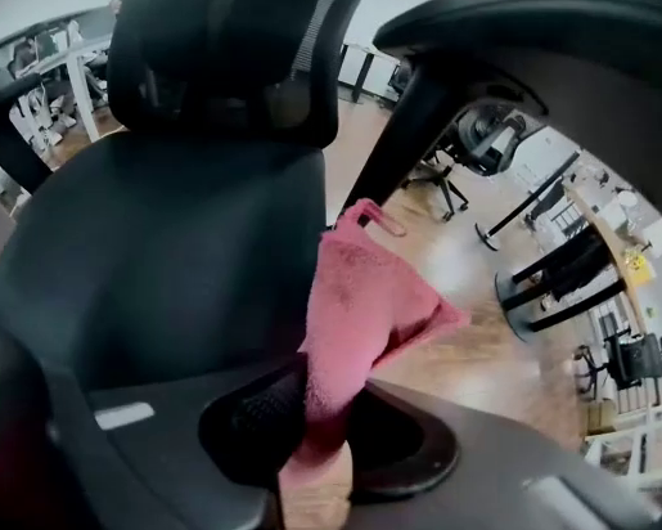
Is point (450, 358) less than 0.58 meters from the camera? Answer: Nope
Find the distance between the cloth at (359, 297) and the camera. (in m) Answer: About 0.091 meters
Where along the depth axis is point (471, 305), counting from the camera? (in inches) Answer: About 35.9 inches
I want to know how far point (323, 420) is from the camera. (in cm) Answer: About 7.8 centimeters
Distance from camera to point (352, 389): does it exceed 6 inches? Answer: Nope
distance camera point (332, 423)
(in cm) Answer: About 7.8 centimeters
